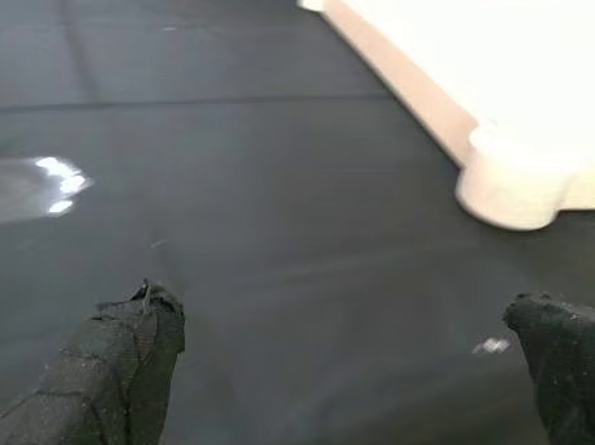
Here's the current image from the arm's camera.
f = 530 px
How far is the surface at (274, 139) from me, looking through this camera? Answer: 337 millimetres
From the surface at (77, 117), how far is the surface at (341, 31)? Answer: 316 millimetres
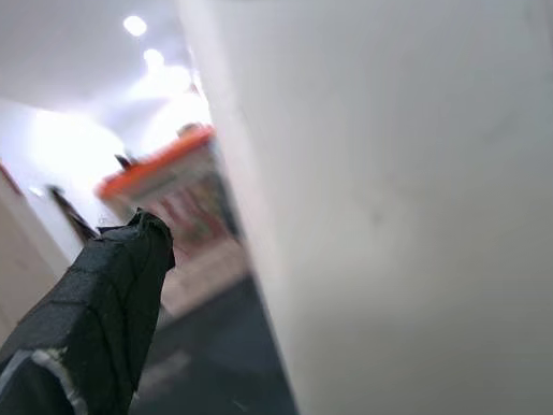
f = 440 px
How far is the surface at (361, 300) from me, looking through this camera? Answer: 64 millimetres
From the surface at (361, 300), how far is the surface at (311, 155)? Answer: 22 millimetres
